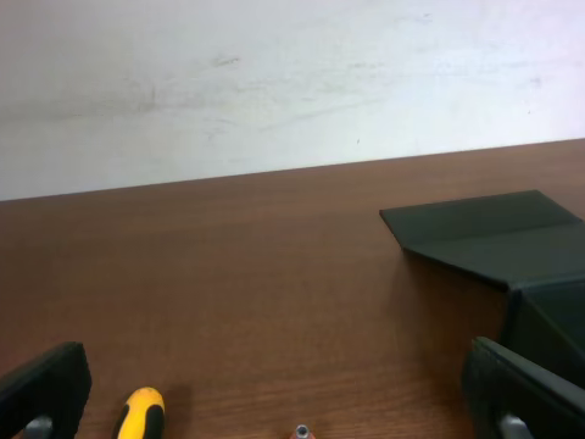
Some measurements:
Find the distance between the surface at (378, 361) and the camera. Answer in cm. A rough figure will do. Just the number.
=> 30
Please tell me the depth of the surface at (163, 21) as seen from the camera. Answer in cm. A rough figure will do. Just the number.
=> 52
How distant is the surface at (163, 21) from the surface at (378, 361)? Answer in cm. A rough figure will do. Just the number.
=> 49
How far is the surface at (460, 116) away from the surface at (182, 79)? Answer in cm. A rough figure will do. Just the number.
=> 43
